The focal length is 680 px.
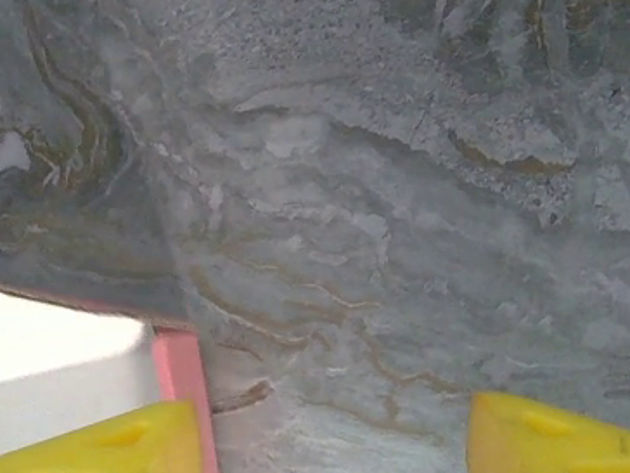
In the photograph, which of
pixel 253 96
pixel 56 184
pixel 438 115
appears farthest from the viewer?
pixel 56 184

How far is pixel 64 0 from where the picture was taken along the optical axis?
28.8 centimetres

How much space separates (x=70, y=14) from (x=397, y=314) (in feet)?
0.627

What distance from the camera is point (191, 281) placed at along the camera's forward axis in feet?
0.817

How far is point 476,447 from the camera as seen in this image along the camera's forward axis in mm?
93

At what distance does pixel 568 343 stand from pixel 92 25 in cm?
22.2

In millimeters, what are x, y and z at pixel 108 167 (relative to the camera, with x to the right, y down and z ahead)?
(-82, -28, 269)

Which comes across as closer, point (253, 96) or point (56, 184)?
point (253, 96)

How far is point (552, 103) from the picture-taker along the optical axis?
0.677 ft

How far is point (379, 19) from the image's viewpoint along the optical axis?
0.231 meters

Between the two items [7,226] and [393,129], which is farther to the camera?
[7,226]

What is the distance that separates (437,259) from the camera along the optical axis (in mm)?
216

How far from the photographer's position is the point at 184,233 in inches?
9.93

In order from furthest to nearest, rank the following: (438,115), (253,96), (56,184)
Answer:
1. (56,184)
2. (253,96)
3. (438,115)

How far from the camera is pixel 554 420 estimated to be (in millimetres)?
84

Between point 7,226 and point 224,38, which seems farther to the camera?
point 7,226

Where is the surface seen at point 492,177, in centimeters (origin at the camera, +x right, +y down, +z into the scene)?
(5.6, -1.9, 21.1)

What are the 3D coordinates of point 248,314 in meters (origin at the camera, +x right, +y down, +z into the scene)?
(-0.023, 0.027, 0.239)

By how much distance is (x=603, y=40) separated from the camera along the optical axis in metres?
0.202

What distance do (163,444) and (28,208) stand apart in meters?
0.229

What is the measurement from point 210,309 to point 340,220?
57mm

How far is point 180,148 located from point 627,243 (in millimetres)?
159
